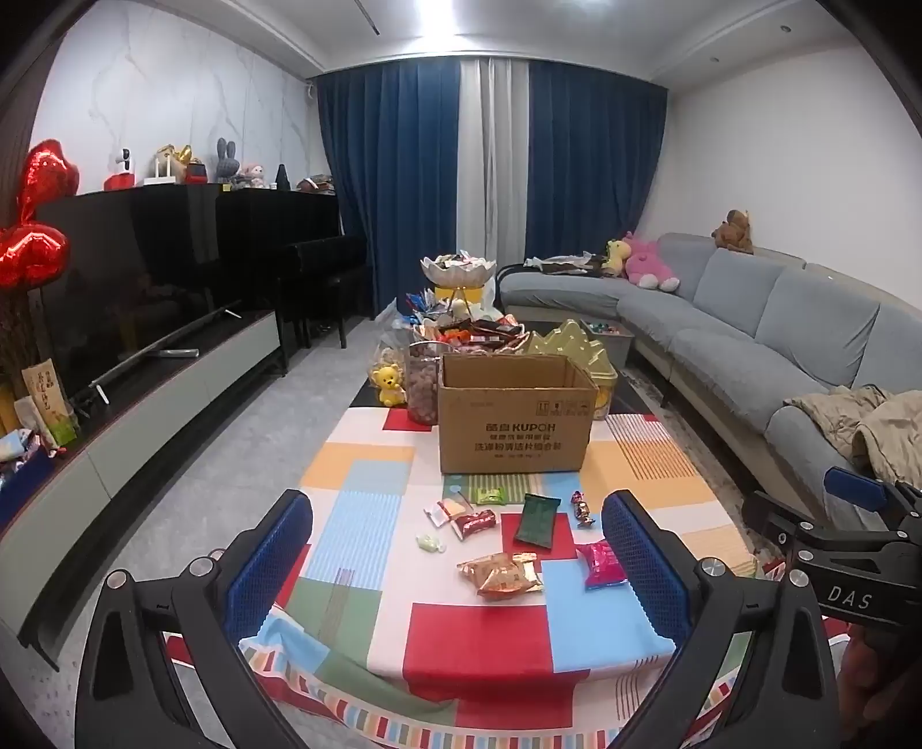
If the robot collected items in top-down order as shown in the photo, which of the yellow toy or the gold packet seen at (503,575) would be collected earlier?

the yellow toy

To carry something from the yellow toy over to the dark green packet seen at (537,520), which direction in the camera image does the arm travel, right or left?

right

